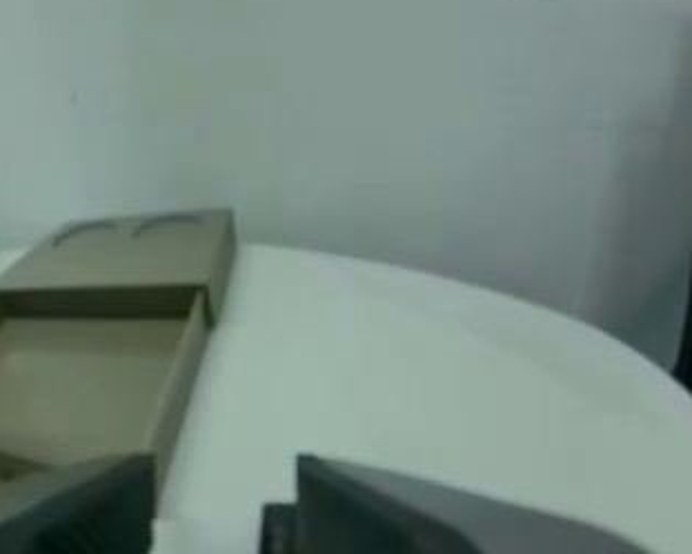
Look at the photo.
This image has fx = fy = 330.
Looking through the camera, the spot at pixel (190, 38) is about 0.318 meters away.
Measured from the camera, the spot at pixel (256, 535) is 0.139 meters away.
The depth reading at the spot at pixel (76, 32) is 0.280 meters.
